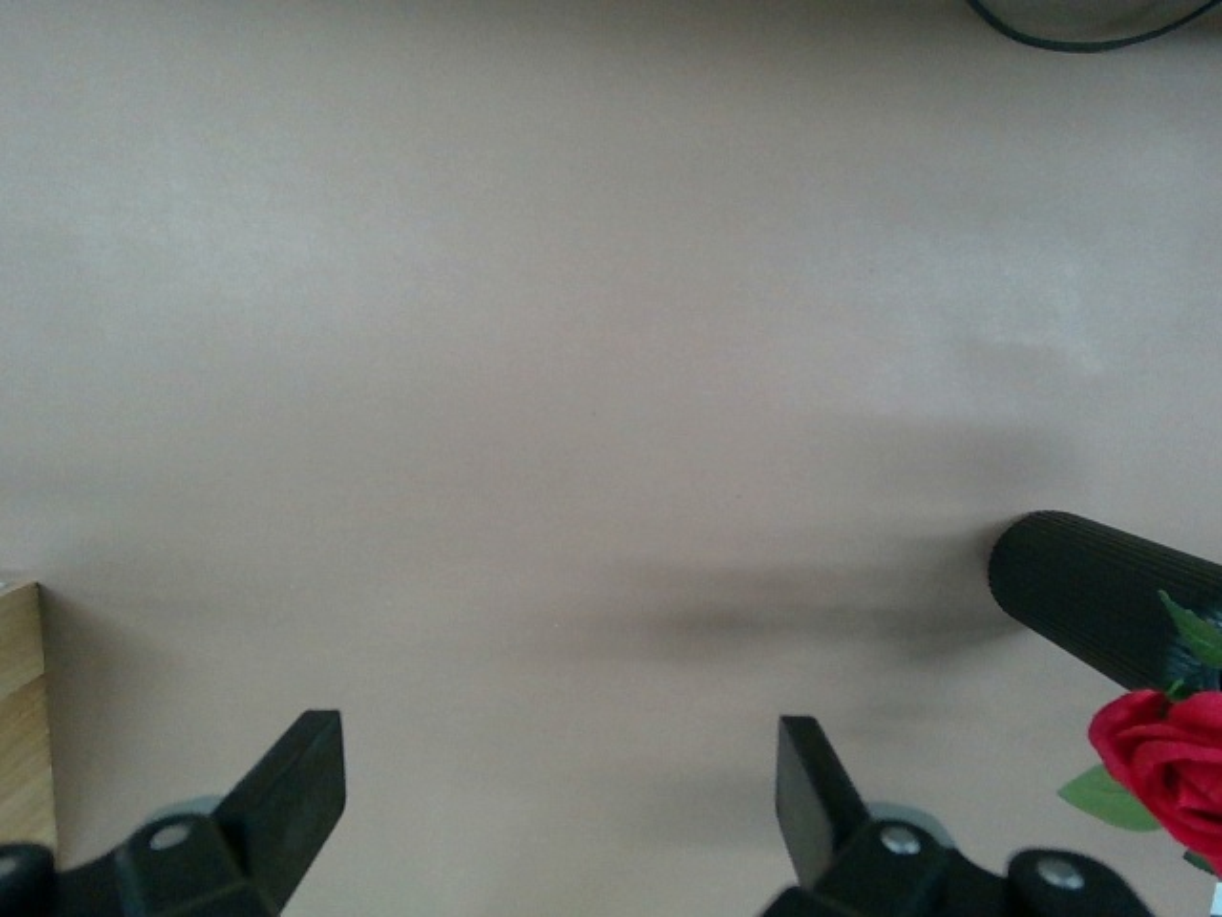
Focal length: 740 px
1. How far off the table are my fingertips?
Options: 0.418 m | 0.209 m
0.418 m
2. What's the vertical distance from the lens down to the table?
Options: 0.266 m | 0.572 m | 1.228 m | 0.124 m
0.572 m
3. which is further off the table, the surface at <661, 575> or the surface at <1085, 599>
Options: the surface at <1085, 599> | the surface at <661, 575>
the surface at <1085, 599>
